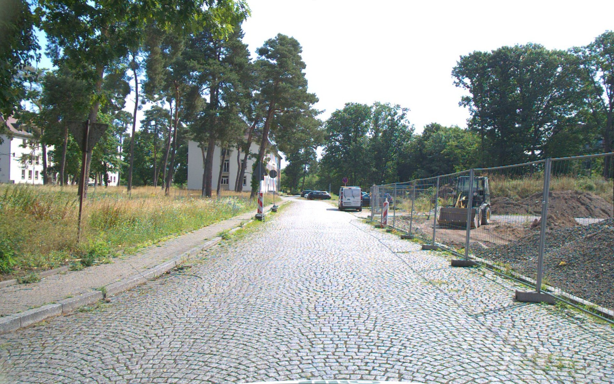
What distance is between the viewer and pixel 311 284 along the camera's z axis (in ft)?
27.9

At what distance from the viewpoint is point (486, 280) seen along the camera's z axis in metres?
9.08

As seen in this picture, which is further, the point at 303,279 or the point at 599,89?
the point at 599,89

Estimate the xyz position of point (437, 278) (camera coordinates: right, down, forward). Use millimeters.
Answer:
(2218, 1510, 9144)

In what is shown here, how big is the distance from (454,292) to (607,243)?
436cm

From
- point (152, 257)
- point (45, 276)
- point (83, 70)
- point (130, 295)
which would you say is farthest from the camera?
point (152, 257)

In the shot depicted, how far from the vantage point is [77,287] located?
25.3ft

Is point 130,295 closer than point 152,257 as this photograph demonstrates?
Yes

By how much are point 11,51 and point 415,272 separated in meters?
7.55

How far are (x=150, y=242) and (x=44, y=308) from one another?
23.9 ft

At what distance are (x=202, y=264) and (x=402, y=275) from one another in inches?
165

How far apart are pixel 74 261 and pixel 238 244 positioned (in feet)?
19.6

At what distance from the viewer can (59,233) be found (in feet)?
37.0

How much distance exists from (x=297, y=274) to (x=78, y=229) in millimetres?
4881

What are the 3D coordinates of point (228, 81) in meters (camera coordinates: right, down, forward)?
(-8.08, -9.93, 50.02)

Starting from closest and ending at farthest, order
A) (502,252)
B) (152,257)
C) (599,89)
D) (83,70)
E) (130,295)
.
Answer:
(130,295) → (83,70) → (152,257) → (502,252) → (599,89)

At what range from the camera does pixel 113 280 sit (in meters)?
8.41

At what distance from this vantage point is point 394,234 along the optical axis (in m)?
19.9

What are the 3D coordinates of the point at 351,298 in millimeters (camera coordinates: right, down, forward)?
(555, 1473, 7306)

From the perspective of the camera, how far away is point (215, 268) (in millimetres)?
10213

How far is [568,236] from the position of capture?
12.4 meters

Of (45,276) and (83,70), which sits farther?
(83,70)

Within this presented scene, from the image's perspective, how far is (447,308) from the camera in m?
6.89
